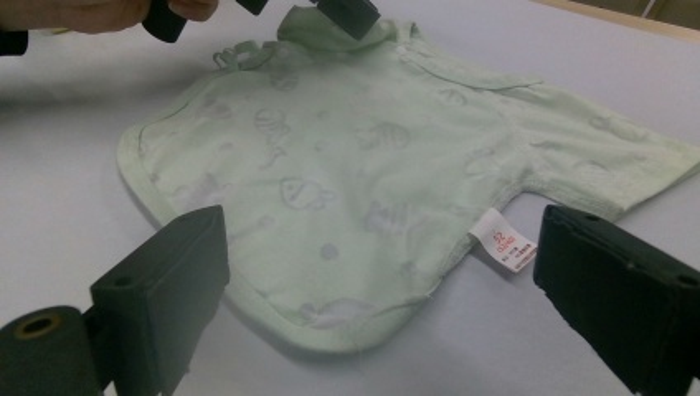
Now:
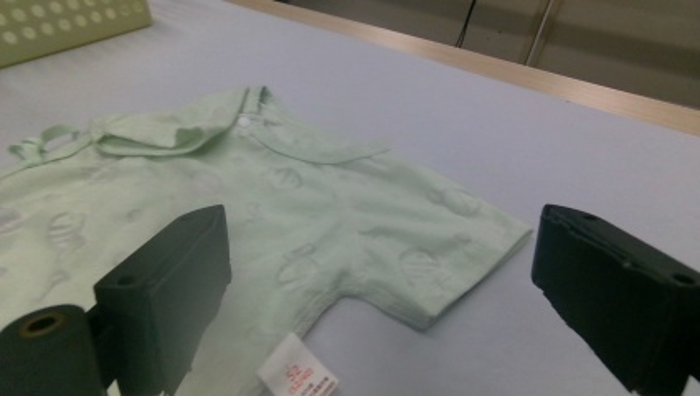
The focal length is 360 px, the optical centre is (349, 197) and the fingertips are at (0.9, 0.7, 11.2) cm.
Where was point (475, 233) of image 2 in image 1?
[648, 154]
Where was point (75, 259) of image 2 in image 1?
[285, 141]
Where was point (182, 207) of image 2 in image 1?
[362, 111]
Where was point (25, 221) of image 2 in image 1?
[235, 113]
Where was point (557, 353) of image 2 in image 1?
out of view
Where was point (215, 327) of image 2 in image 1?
[420, 198]
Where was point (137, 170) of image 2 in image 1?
[315, 81]
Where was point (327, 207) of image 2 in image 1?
[495, 122]
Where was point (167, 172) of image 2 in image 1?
[341, 84]
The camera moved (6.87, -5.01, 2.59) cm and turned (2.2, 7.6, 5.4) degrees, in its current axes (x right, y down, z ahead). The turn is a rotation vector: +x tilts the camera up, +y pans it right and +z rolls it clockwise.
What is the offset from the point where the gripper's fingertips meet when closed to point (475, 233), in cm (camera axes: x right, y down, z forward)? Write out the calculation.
In image 1: (648, 154)
Lens distortion: small
With the camera's turn undone = (648, 154) rotated by (-2.2, -7.6, -5.4) degrees = (570, 148)
Disparity in x = 570 − 475 = 95 px
Pixels from centre = 570 − 349 = 221 px
Depth = (focal length × move right − pixels from centre × move ahead) ÷ disparity = (360 × 6.87 − 221 × 2.59) ÷ 95 = (2473.2 − 572.39) ÷ 95 = 1900.81 ÷ 95 = 20.0 cm
Right of the camera = (x − centre x) × depth ÷ focal length = (475 − 349) × 20.0 ÷ 360 = 7.0 cm
Down from the camera = (y − centre y) × depth ÷ focal length = (233 − 197) × 20.0 ÷ 360 = 2.0 cm
From the fingertips = (right, down, depth) − fingertips = (7.0, 2.0, 20.0) − (0.9, 0.7, 11.2) = (6.1, 1.3, 8.8) cm
Is that point where the fingertips would close? no
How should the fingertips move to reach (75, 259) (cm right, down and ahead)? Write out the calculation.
In image 1: (285, 141)
Lens distortion: small
With the camera's turn undone = (285, 141) rotated by (-2.2, -7.6, -5.4) degrees = (230, 162)
Disparity in x = 230 − 75 = 155 px
Pixels from centre = 230 − 349 = -119 px
Depth = (focal length × move right − pixels from centre × move ahead) ÷ disparity = (360 × 6.87 − (-119) × 2.59) ÷ 155 = (2473.2 − (-308.21)) ÷ 155 = 2781.41 ÷ 155 = 17.9 cm
Right of the camera ≈ -13.8 cm
Down from the camera ≈ 3.1 cm
From the fingertips = (right, down, depth) − fingertips = (-13.8, 3.1, 17.9) − (0.9, 0.7, 11.2) = (-14.7, 2.4, 6.7) cm
Is that point where the fingertips would close? no
